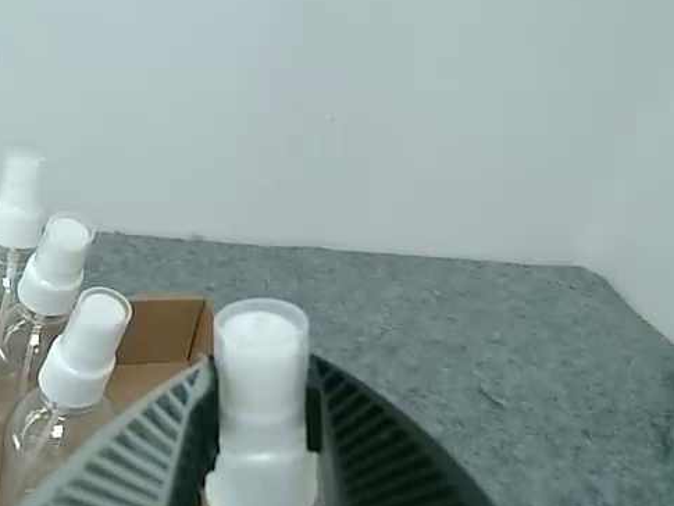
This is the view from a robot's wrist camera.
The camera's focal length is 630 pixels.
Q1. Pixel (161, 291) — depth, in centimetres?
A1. That's 48.6 centimetres.

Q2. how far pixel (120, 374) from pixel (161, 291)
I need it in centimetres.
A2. Roughly 10.8 centimetres in a straight line.

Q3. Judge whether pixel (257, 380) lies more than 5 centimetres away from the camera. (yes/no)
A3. Yes.

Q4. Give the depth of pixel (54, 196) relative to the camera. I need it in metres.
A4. 0.499 metres.

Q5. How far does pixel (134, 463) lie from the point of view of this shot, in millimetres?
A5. It's roughly 93 millimetres from the lens.

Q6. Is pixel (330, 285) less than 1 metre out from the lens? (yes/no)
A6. Yes.

